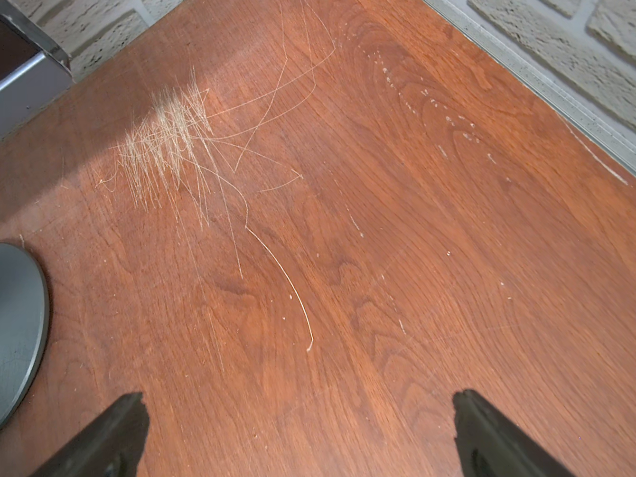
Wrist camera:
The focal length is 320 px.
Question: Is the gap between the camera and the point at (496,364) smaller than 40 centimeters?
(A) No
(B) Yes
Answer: (B)

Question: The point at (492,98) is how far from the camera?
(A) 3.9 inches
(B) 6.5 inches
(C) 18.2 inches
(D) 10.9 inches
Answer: (D)

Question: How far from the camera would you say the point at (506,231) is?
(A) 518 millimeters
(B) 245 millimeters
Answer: (B)

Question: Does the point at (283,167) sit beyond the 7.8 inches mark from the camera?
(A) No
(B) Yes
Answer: (B)

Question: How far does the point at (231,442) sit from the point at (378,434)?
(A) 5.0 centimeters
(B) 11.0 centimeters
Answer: (B)

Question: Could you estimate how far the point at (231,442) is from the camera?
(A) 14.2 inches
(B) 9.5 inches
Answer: (B)

